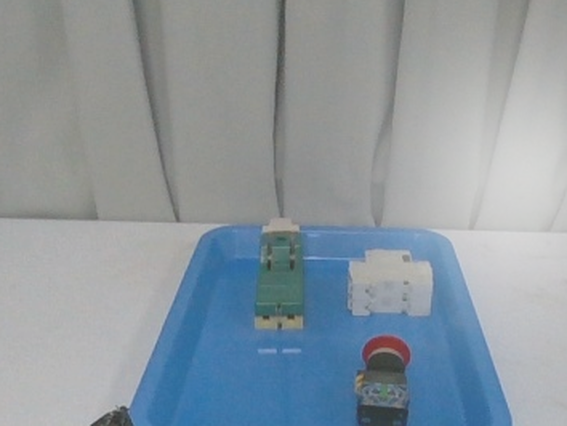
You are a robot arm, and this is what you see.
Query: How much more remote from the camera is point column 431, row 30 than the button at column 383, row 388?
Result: I'd say 18.5 centimetres.
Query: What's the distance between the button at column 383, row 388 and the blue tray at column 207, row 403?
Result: Straight line: 13.8 centimetres.
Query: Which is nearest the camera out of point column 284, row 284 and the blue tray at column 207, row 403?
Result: The blue tray at column 207, row 403 is nearer.
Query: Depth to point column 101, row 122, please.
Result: Around 69.8 centimetres.
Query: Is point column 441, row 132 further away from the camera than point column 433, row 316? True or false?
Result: true
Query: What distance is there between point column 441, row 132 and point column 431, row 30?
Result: approx 10.6 centimetres
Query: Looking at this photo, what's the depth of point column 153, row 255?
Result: 70.3 centimetres.
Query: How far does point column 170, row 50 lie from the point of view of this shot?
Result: 65.4 centimetres or so.
